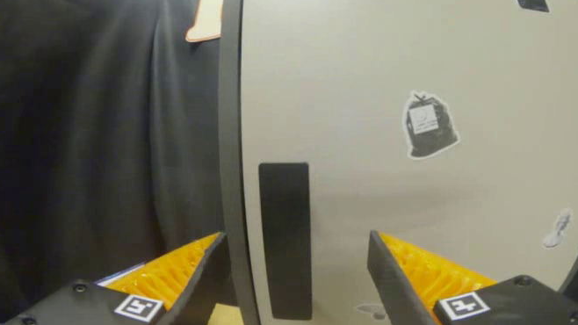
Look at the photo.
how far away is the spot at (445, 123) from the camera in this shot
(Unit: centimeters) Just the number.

18.4

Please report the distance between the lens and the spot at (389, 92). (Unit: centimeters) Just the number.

19.1

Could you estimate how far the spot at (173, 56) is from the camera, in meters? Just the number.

0.805

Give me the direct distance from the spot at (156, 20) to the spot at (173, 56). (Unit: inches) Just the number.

7.8

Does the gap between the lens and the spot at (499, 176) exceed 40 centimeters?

nope

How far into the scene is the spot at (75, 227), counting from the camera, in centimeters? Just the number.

61.9

